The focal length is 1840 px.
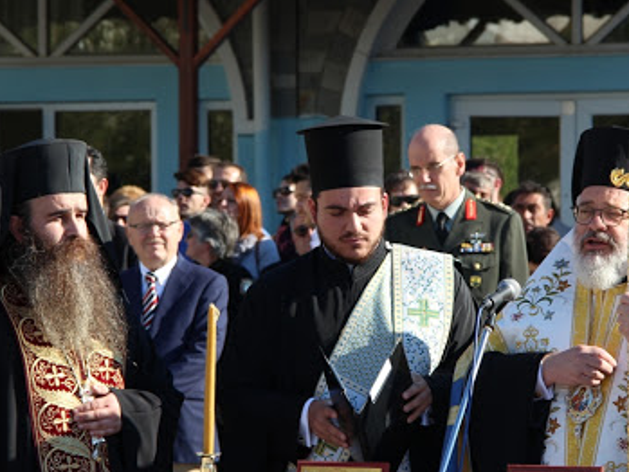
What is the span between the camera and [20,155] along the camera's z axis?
222 inches

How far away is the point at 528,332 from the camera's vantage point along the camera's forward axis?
563 centimetres

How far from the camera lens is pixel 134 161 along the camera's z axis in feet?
52.0

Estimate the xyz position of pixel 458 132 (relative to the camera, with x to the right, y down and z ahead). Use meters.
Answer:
(1.18, -0.85, 15.04)

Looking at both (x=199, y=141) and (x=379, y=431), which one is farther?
(x=199, y=141)

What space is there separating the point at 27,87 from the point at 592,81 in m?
4.89

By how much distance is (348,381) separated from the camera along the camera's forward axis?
5.71m

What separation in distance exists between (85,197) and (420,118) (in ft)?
30.8

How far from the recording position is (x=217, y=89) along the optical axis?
51.2 ft

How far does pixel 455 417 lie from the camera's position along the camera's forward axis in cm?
519

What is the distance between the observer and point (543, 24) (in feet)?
48.5

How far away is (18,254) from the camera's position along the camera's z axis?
5720mm

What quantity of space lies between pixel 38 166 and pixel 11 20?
1073 centimetres

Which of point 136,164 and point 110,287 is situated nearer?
point 110,287

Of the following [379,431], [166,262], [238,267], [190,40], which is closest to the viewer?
[379,431]

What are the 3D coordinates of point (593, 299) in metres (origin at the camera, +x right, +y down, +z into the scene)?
(0.85, 0.19, 5.59)

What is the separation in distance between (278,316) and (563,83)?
362 inches

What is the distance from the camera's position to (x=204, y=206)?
10401 millimetres

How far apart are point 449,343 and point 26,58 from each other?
10764mm

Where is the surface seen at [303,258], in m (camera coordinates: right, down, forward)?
(-0.04, 0.07, 6.03)

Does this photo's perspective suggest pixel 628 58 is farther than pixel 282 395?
Yes

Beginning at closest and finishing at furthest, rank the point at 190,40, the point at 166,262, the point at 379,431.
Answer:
the point at 379,431, the point at 166,262, the point at 190,40

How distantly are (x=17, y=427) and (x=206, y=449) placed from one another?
1070 mm
